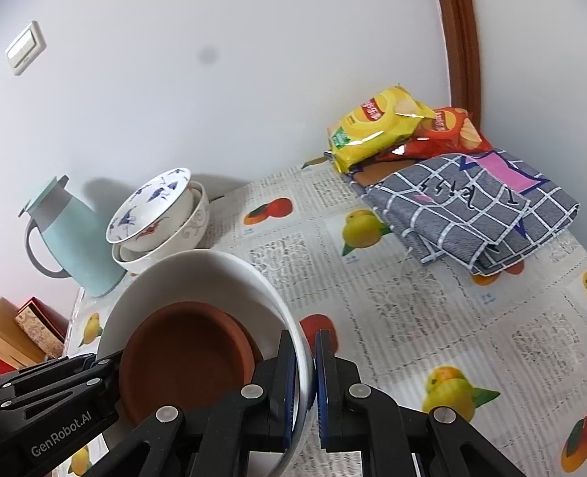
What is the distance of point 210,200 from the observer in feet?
1.801

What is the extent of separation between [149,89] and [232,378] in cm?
48.9

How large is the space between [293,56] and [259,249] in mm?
349

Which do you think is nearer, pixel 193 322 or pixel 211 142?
pixel 193 322

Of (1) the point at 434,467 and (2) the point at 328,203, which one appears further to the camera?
(2) the point at 328,203

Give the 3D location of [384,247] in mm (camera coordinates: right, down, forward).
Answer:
(114, 10, 331)

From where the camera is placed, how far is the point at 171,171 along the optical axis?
1.527ft

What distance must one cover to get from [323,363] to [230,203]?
451 millimetres

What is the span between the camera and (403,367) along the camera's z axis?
0.222 m

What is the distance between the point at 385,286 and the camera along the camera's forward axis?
289 mm

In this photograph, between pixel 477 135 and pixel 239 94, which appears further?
pixel 239 94

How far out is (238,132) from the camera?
1.595 feet

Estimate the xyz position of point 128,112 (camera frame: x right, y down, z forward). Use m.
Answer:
(-0.302, -0.239, 0.399)

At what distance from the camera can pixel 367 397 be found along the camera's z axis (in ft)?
0.228

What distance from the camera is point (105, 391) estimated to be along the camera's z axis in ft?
0.282

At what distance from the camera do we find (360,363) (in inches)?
9.39

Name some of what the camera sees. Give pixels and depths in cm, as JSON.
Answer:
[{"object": "checked cloth", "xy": [474, 214], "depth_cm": 28.4}]

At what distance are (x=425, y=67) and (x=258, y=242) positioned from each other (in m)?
0.513
